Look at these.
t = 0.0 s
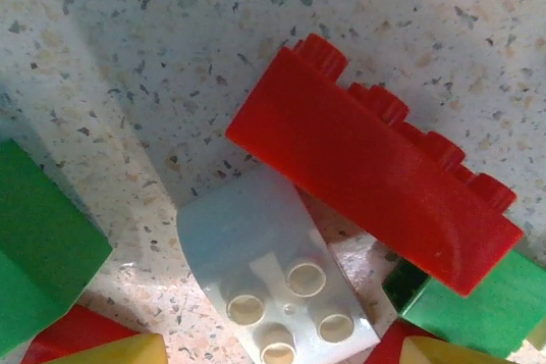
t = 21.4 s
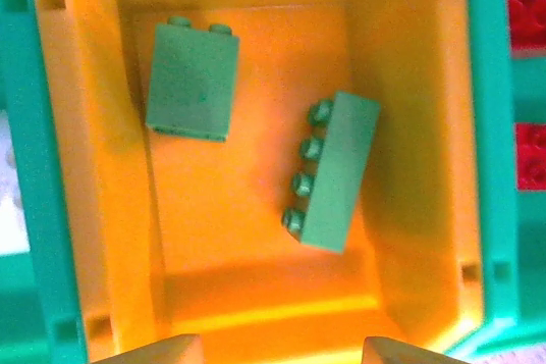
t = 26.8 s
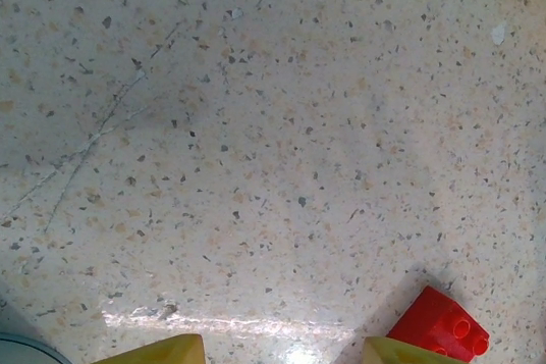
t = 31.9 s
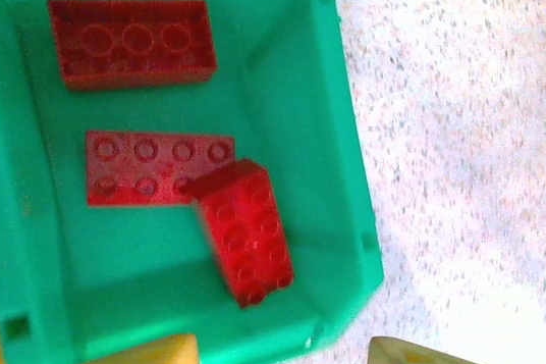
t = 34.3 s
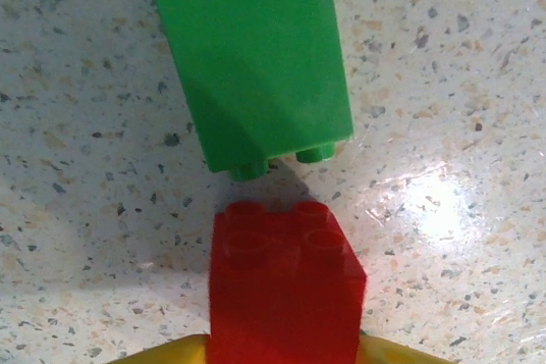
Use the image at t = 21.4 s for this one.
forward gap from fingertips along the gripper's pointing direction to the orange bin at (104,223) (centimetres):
2.8
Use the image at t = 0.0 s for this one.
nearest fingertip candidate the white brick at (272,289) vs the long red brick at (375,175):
white brick
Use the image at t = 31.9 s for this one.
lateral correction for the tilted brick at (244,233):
left
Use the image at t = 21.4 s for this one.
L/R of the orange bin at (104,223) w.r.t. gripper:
left
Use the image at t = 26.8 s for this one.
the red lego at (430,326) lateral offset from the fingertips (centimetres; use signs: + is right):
+6.7
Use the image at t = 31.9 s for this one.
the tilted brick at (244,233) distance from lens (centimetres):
17.0
